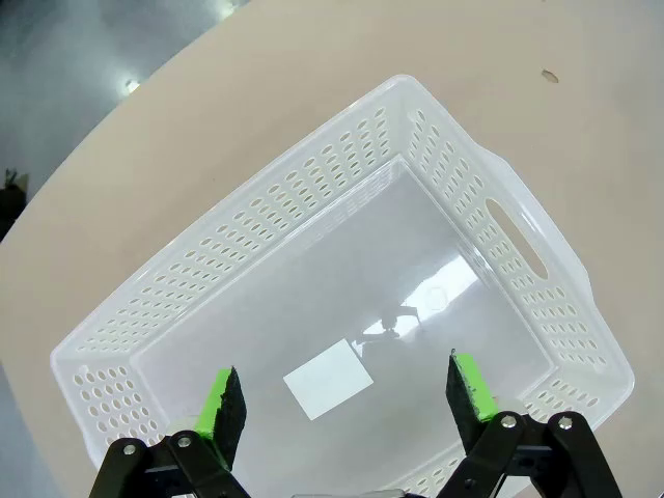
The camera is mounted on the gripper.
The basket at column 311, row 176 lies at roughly 21.0 centimeters from the camera.
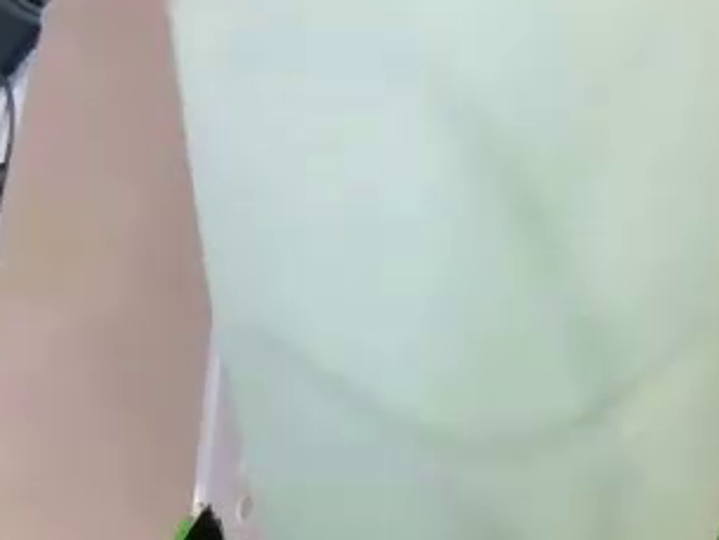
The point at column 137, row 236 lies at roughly 31.0 centimeters from the camera.
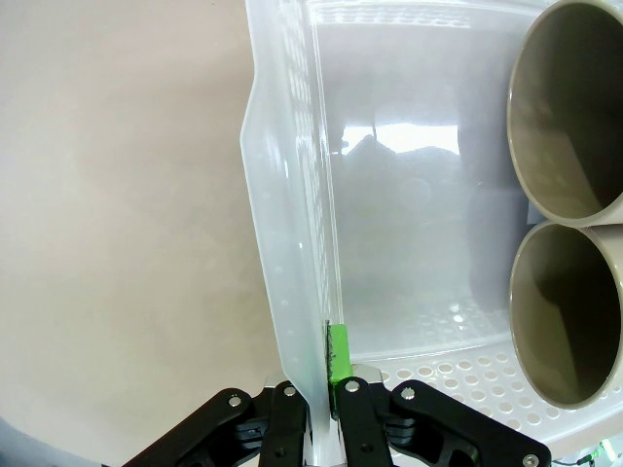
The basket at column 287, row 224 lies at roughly 8.2 centimeters from the camera.
